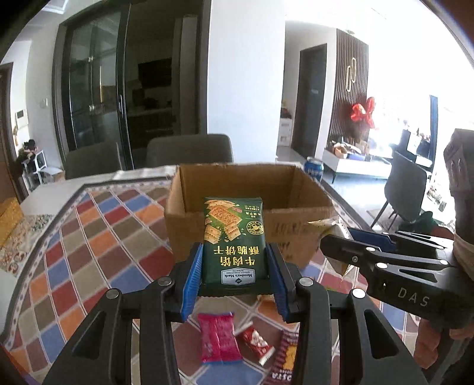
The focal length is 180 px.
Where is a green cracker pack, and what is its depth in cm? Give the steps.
Position in the image: (233, 237)
Opposite edges: (203, 242), (264, 242)
Apparent size = 264 − 203 = 61 px
True size ≈ 4.2 cm
Depth = focal length × true size / apparent size = 180 × 4.2 / 61 = 12.4 cm
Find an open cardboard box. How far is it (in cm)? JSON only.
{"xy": [291, 231], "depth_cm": 23.3}
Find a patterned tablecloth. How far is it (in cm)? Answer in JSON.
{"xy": [98, 237], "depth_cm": 34.7}
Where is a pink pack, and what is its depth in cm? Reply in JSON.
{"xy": [219, 337], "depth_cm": 19.4}
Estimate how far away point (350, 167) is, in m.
2.093
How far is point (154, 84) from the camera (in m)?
2.628
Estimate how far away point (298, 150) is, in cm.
335.9
